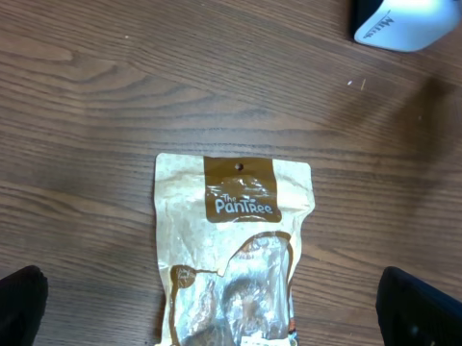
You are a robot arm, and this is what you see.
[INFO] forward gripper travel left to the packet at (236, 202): 7 inches
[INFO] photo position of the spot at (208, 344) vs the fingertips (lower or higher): Lower
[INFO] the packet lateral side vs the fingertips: Right
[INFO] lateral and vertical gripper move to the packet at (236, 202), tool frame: Right 1 inch, then down 3 inches
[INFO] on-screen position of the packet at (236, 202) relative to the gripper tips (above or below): Above
